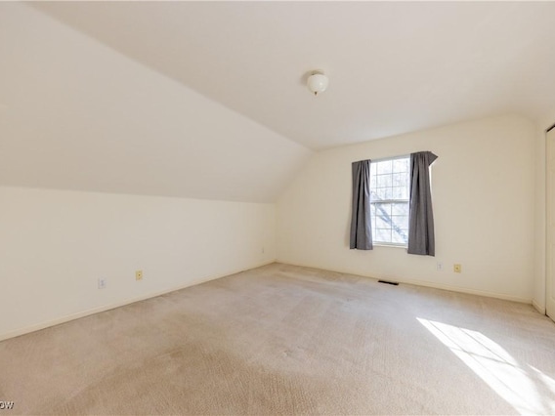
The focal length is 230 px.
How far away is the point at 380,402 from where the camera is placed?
51.6 inches

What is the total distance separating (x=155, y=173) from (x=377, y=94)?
259 cm

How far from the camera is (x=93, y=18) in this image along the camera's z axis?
1366 mm

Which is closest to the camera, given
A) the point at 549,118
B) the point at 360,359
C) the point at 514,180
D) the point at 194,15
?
the point at 194,15

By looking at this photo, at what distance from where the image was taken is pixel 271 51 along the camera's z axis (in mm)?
1684

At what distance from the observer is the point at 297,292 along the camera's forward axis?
3.11 m

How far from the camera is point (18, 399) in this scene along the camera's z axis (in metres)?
1.28

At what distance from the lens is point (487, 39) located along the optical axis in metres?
1.60

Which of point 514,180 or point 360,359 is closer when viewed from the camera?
point 360,359

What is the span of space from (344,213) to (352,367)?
278 cm

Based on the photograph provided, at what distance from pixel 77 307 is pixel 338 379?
255 cm

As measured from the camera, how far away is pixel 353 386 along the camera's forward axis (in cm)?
144

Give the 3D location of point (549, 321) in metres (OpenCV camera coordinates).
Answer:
(2.60, 1.09, 2.30)

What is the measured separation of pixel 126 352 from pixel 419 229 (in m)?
3.62

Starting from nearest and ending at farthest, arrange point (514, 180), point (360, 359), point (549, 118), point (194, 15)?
point (194, 15), point (360, 359), point (549, 118), point (514, 180)

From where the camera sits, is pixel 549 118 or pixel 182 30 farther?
pixel 549 118

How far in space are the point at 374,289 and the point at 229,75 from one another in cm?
311

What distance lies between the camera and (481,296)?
2.99m

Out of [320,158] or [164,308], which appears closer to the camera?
[164,308]

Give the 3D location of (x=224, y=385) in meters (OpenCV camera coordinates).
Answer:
(-0.33, 1.10, 1.43)

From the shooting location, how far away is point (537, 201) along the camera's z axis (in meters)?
2.68

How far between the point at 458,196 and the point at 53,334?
470cm

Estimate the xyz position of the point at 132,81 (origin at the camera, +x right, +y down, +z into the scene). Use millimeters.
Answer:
(-1184, -1030, 1855)
